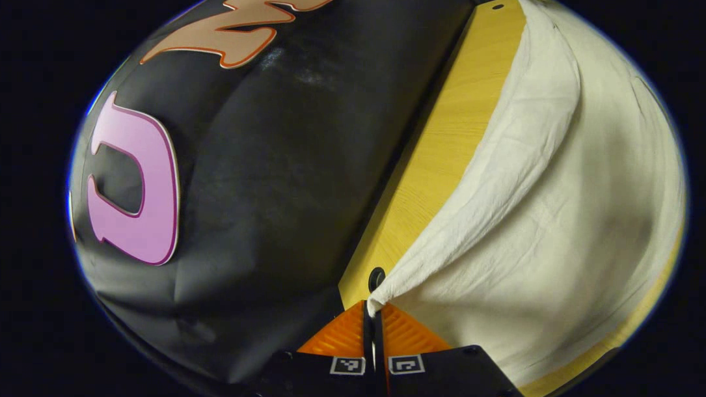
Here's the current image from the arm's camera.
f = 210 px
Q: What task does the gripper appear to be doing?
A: It seems to be gripping a white cloth by its corner, perhaps to fold or move it.
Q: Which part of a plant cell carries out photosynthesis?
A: The chloroplast
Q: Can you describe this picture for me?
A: A fisheye view shows a gripper with orange fingers at a white cloth on a yellow wood-grain surface, beside a black sheet with pink and orange letter-like shapes.
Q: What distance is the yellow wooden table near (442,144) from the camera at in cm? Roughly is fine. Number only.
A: 31
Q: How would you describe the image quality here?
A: Fairly clear, with wide-angle fisheye distortion and dark corners.
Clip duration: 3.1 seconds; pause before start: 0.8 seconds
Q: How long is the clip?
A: The clip is 3.1 seconds long.
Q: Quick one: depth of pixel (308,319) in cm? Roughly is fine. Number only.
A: 42
